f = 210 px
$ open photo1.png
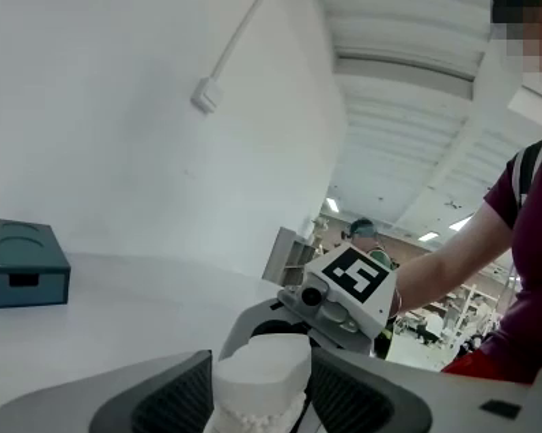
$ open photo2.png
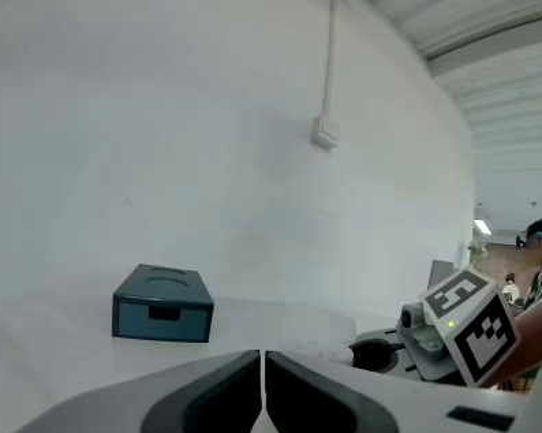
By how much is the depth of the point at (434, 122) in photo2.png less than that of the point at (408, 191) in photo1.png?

2.13 metres.

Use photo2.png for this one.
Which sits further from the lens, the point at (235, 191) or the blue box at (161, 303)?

The point at (235, 191).

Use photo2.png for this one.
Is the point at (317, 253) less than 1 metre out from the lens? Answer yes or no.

Yes.

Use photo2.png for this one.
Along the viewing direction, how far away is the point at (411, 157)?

Roughly 0.99 metres.

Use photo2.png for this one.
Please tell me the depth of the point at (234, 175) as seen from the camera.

Roughly 0.57 metres.

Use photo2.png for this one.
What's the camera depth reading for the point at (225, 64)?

Roughly 0.57 metres.

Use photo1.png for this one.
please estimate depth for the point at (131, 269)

Roughly 0.48 metres.

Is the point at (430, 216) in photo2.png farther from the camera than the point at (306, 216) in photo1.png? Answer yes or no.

No.

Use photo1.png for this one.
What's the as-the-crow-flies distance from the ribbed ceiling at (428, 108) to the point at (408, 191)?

Roughly 2.06 metres.

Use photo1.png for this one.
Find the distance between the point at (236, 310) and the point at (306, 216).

Roughly 1.65 metres.

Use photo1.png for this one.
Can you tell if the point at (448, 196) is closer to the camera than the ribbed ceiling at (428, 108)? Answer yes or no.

No.

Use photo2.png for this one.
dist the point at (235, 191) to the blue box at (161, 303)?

Roughly 0.37 metres.

